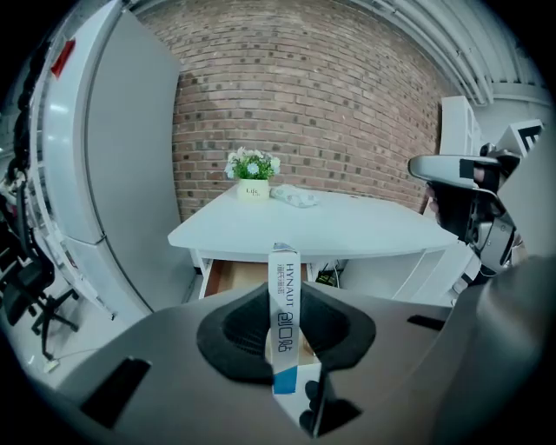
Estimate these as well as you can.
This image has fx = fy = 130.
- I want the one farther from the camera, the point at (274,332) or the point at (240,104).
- The point at (240,104).
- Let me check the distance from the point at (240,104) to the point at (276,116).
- ~207 mm.
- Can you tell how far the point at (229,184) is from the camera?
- ~726 mm.
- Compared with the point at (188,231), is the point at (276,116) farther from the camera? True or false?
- True.
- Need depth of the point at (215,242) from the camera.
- ~229 mm.
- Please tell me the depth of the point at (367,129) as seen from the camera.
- ~641 mm.
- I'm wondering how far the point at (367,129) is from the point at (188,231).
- ~1054 mm.
